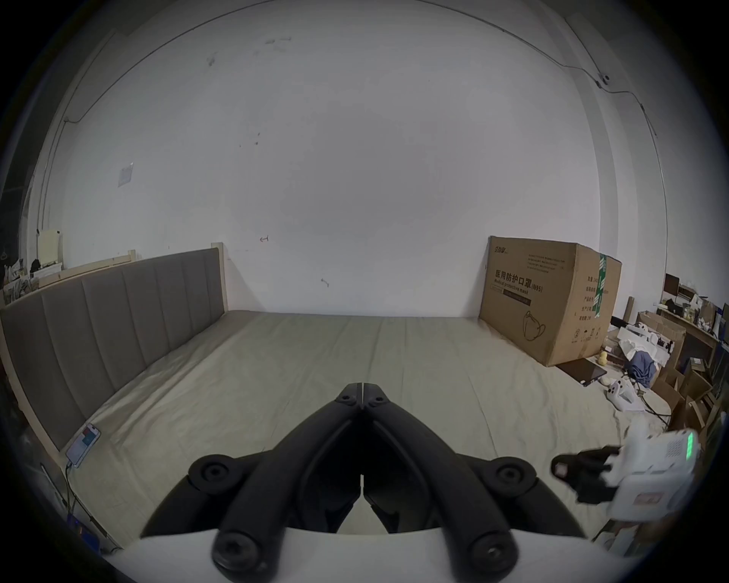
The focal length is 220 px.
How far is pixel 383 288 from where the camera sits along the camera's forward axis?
3.724 feet

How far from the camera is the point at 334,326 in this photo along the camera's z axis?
96.7 cm

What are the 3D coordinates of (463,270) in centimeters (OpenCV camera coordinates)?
(55.9, -12.4, 114.1)

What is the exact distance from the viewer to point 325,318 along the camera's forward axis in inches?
41.61

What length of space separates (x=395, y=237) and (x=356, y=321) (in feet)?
1.54

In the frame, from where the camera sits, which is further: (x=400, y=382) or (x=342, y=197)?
(x=342, y=197)

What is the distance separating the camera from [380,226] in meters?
1.05

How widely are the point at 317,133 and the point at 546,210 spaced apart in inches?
59.80

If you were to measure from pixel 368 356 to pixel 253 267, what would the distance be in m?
0.79

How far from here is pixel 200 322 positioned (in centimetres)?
79.8

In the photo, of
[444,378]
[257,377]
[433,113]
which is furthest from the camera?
[433,113]

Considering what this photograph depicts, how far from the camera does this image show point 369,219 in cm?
104.3

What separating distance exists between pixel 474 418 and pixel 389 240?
878 mm

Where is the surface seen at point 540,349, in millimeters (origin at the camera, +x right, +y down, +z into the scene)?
(726, 237, 682)

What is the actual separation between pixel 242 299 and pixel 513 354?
1.38 metres

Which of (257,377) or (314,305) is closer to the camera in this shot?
(257,377)

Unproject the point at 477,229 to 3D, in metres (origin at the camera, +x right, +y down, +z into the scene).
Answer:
(0.637, -0.358, 1.083)

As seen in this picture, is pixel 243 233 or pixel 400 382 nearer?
pixel 400 382

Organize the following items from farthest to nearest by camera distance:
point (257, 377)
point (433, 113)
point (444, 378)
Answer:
point (433, 113) > point (444, 378) > point (257, 377)

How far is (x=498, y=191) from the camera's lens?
3.362 feet

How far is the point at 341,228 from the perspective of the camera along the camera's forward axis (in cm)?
104.5

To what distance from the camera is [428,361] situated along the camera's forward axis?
708 mm

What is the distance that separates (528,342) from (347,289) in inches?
36.39
